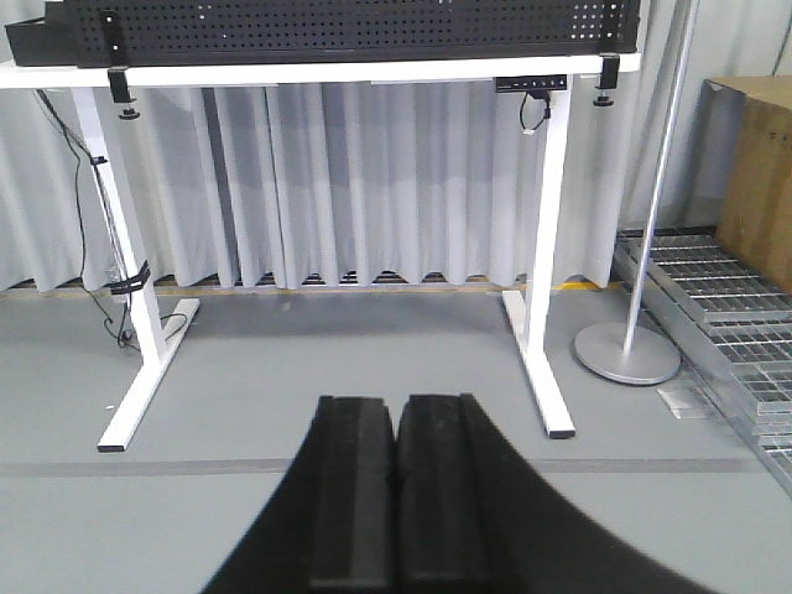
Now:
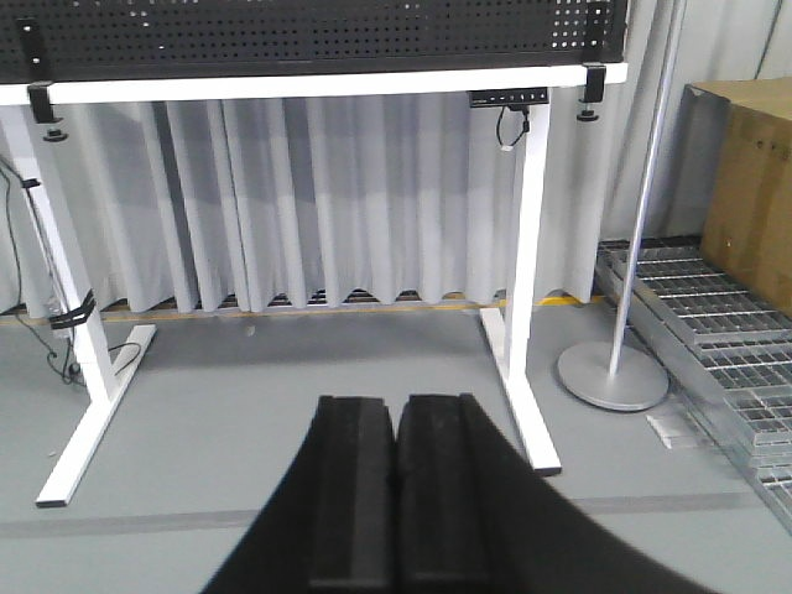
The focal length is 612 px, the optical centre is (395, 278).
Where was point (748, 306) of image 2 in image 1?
[758, 289]
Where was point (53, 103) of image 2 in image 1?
[129, 85]
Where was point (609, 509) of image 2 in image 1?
[619, 469]
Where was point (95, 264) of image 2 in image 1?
[145, 242]
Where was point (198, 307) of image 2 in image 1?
[238, 284]
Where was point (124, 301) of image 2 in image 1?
[171, 276]
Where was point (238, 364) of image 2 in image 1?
[275, 335]
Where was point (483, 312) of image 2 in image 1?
[504, 294]
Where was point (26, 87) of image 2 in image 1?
[106, 70]
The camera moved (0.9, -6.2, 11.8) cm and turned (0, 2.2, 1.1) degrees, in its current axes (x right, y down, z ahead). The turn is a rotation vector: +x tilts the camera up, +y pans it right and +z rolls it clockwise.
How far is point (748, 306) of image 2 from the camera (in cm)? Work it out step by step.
Match in image 1: (758, 289)
Lens distortion: small
Without the rotation = (758, 289) rotated by (0, -2.2, -1.1) degrees = (727, 282)
Shift in y = 282 − 306 = -24 px
Pixels from centre = 282 − 278 = 4 px
Depth = (focal length × move down − pixels from centre × move ahead) ÷ shift = (612 × (-6.2) − 4 × 11.8) ÷ (-24) = (-3794.4 − 47.2) ÷ (-24) = -3841.6 ÷ (-24) = 160.1 cm
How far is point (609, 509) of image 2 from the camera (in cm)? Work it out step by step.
Match in image 1: (619, 469)
Lens distortion: small
Without the rotation = (619, 469) rotated by (0, -2.2, -1.1) degrees = (596, 462)
Shift in y = 462 − 509 = -47 px
Pixels from centre = 462 − 278 = 184 px
Depth = (focal length × move down − pixels from centre × move ahead) ÷ shift = (612 × (-6.2) − 184 × 11.8) ÷ (-47) = (-3794.4 − 2171.2) ÷ (-47) = -5965.6 ÷ (-47) = 126.9 cm
